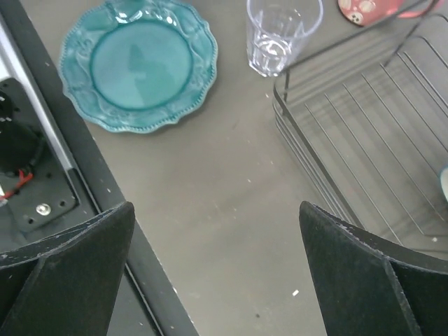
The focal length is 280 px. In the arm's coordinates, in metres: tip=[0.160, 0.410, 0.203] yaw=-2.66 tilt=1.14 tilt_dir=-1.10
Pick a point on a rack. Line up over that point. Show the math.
Rack: pixel (361, 118)
Going straight down, the gripper lands at: (214, 228)
Error right in the picture ≈ 0.196 m
Error up in the picture ≈ 0.146 m
Picture right, in the arm's axes = (cos(yaw), sin(yaw)) = (cos(-2.66), sin(-2.66)) = (-0.886, -0.463)
Picture up, in the arm's axes = (-sin(yaw), cos(yaw)) = (0.463, -0.886)
Move = error right × picture right + error up × picture up = 0.196 × (-0.886, -0.463) + 0.146 × (0.463, -0.886) = (-0.106, -0.220) m
Goal = tip + move = (0.160, 0.410) + (-0.106, -0.220) = (0.054, 0.190) m
Length of the move = √((-0.106)² + (-0.220)²) = 0.244 m
Lined up already (within 0.02 m)? 0.244 ≥ 0.02, so no
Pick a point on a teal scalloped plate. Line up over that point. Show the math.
Teal scalloped plate: pixel (134, 76)
Going straight down, the gripper lands at: (214, 228)
Error right in the picture ≈ -0.109 m
Error up in the picture ≈ 0.196 m
Picture right, in the arm's axes = (cos(yaw), sin(yaw)) = (cos(-2.66), sin(-2.66)) = (-0.886, -0.463)
Picture up, in the arm's axes = (-sin(yaw), cos(yaw)) = (0.463, -0.886)
Move = error right × picture right + error up × picture up = -0.109 × (-0.886, -0.463) + 0.196 × (0.463, -0.886) = (0.187, -0.123) m
Goal = tip + move = (0.160, 0.410) + (0.187, -0.123) = (0.347, 0.287) m
Length of the move = √(0.187² + (-0.123)²) = 0.224 m
Lined up already (within 0.02 m)? 0.224 ≥ 0.02, so no
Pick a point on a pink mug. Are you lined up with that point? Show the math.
Pink mug: pixel (361, 12)
Going straight down, the gripper lands at: (214, 228)
Error right in the picture ≈ 0.197 m
Error up in the picture ≈ 0.289 m
Picture right, in the arm's axes = (cos(yaw), sin(yaw)) = (cos(-2.66), sin(-2.66)) = (-0.886, -0.463)
Picture up, in the arm's axes = (-sin(yaw), cos(yaw)) = (0.463, -0.886)
Move = error right × picture right + error up × picture up = 0.197 × (-0.886, -0.463) + 0.289 × (0.463, -0.886) = (-0.041, -0.347) m
Goal = tip + move = (0.160, 0.410) + (-0.041, -0.347) = (0.119, 0.063) m
Length of the move = √((-0.041)² + (-0.347)²) = 0.349 m
Lined up (within 0.02 m)? 0.349 ≥ 0.02, so no
